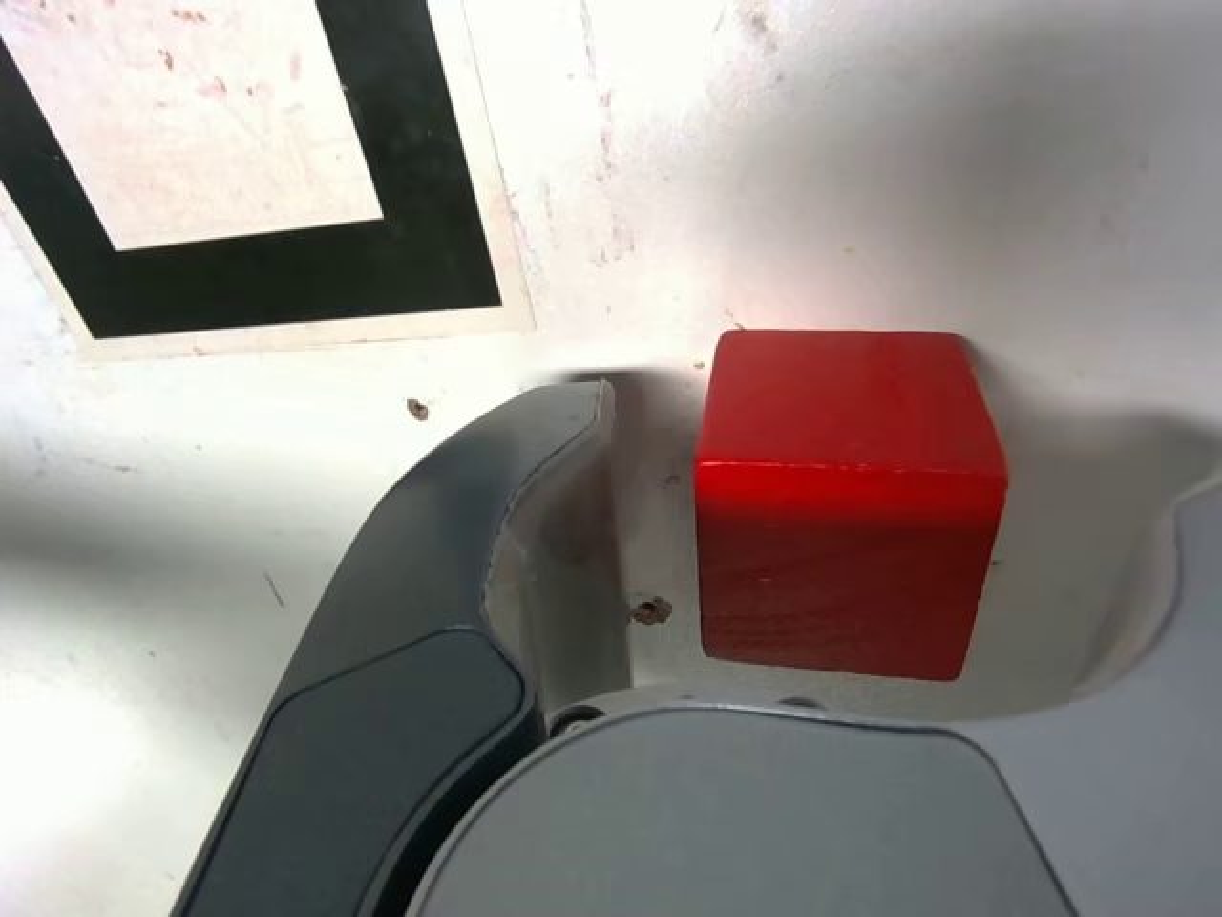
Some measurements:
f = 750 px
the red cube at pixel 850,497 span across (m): 0.040
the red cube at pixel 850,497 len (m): 0.056
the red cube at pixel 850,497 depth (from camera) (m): 0.100
